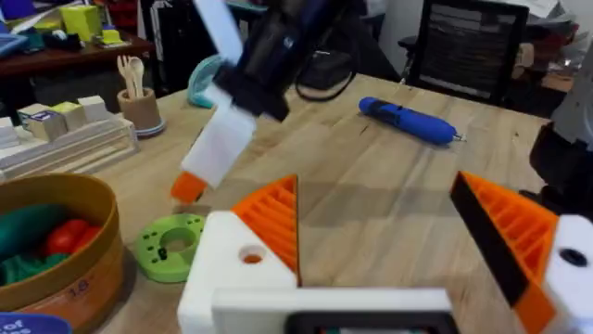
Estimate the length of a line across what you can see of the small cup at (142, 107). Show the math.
True span ≈ 5.5 cm
Edge pixels: (123, 113), (156, 104)
Apparent span = √((156 - 123)² + (113 - 104)²) = 34 px
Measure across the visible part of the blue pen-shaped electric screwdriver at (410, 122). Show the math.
True span ≈ 4.2 cm
Edge pixels: (407, 132), (415, 111)
Apparent span = √((415 - 407)² + (132 - 111)²) = 22 px
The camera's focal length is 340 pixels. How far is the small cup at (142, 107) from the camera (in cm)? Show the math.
Depth = focal length × true span / apparent span = 340 × 5.5 / 34 = 55.0 cm
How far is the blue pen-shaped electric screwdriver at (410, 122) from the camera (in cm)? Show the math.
Depth = focal length × true span / apparent span = 340 × 4.2 / 22 = 64.9 cm
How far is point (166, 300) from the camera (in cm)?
32.8
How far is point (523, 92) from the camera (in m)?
1.640
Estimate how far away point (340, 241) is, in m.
0.412
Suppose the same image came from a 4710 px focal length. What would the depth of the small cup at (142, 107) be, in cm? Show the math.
Depth = focal length × true span / apparent span = 4710 × 5.5 / 34 = 761.9 cm
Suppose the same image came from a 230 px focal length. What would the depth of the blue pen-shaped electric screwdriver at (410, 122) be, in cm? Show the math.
Depth = focal length × true span / apparent span = 230 × 4.2 / 22 = 43.9 cm
